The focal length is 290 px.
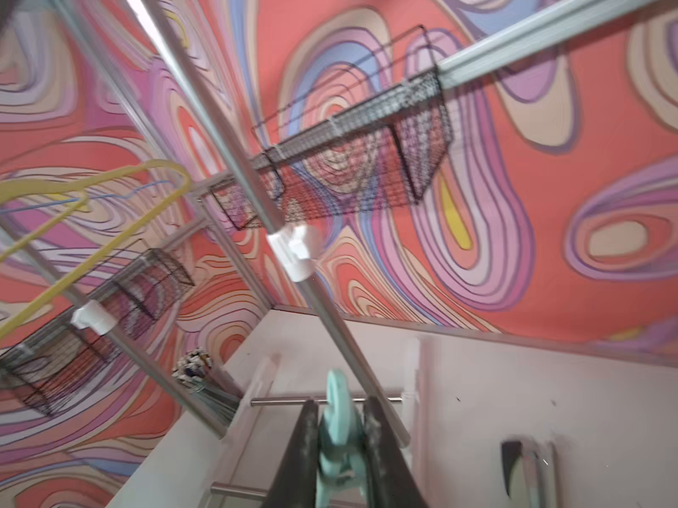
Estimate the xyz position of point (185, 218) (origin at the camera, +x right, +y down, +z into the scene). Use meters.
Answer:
(-0.476, -0.104, 0.885)

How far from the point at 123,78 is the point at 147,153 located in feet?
0.589

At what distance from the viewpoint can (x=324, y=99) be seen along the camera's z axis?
0.503 meters

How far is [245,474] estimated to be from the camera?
56.0 cm

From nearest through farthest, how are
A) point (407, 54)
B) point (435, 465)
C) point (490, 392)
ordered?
point (407, 54), point (435, 465), point (490, 392)

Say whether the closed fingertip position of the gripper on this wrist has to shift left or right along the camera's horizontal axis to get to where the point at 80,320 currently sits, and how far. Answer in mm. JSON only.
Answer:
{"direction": "left", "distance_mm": 408}

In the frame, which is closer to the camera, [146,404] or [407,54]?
[407,54]

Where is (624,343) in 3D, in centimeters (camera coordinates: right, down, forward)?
(44.3, 13.0, 44.1)

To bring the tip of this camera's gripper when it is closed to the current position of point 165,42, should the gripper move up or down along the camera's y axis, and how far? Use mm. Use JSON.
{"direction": "up", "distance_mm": 196}

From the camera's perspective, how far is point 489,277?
530mm

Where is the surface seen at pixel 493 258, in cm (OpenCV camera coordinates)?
(27.4, 0.8, 50.5)

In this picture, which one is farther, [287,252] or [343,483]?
[287,252]

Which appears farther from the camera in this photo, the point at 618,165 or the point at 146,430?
the point at 146,430

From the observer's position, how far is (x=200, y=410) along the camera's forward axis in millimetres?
550

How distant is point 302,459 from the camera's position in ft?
0.223

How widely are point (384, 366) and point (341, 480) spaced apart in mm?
569

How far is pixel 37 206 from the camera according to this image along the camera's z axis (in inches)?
25.61

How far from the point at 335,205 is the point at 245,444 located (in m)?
0.517

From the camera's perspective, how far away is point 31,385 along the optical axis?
24.02 inches

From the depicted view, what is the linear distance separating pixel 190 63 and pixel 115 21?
0.698 metres

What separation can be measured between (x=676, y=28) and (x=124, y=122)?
1.049 meters

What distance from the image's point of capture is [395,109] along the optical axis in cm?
42.3

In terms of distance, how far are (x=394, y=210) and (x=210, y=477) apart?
23.35 inches

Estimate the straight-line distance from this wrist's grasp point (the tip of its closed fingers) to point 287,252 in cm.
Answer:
19.5

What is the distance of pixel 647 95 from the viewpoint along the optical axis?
297 mm

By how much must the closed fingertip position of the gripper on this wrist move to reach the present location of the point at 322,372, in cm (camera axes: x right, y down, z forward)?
(-4.1, 21.6, 58.9)

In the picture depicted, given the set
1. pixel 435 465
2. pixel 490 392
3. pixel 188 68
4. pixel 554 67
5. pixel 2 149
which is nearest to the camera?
pixel 188 68
